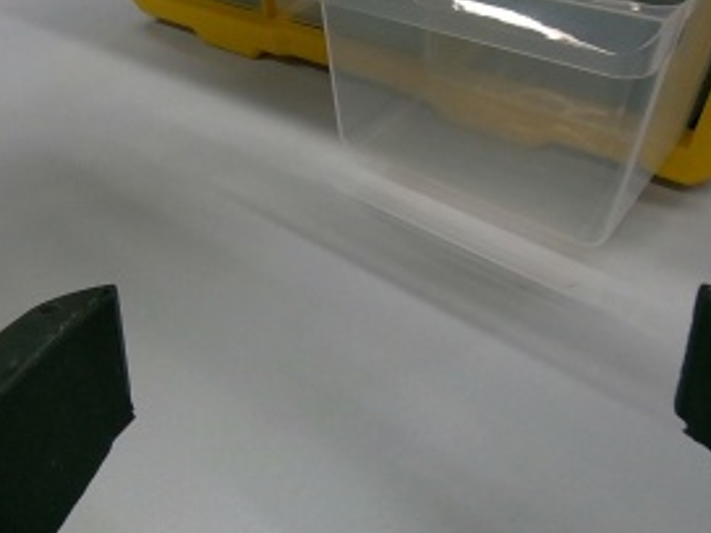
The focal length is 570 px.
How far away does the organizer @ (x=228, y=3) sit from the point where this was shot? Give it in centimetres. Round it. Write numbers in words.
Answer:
Thirty-six centimetres.
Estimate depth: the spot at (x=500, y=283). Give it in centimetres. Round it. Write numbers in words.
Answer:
Twenty-one centimetres.
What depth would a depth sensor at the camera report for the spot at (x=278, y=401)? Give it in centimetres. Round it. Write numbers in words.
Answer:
Eighteen centimetres.
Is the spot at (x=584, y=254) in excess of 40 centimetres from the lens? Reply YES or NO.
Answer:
NO.
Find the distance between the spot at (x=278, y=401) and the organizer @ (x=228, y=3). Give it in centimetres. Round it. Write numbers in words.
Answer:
Twenty-eight centimetres.
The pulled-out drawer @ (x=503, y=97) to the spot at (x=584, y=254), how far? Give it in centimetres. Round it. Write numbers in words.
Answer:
Seven centimetres.
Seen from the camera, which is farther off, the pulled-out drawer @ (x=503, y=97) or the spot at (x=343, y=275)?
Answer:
The spot at (x=343, y=275).
